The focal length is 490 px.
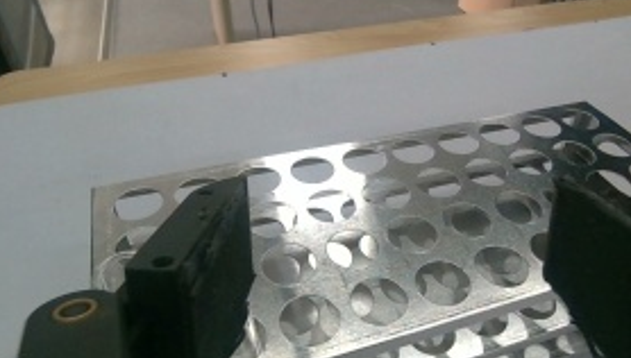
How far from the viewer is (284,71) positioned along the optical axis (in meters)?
0.434

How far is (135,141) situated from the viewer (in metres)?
0.355

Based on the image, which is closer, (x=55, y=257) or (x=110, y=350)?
(x=110, y=350)

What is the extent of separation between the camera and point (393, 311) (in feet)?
0.508

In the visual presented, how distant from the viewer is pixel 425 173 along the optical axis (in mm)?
206

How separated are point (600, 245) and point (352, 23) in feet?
6.934

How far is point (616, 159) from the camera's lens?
212 mm

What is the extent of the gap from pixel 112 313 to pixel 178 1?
2.611 metres

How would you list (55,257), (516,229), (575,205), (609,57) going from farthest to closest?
(609,57) → (55,257) → (516,229) → (575,205)

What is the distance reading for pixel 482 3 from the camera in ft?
6.505

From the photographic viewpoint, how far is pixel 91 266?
170 millimetres

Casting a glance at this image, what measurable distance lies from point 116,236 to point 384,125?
0.230 m

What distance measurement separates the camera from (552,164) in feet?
0.690

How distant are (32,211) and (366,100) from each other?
24.1 cm

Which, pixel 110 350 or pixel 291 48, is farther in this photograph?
pixel 291 48

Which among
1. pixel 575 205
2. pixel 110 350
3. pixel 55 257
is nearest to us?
pixel 110 350

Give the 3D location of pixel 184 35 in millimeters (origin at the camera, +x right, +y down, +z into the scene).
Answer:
(-542, -602, 2141)

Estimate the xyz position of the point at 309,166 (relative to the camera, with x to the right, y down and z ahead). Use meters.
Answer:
(-0.002, -0.005, 0.218)

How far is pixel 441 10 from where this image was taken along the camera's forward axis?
2210mm

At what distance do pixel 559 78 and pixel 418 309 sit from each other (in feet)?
1.138

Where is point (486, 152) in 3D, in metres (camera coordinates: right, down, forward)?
(0.077, -0.012, 0.217)

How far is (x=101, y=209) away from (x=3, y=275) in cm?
11.5
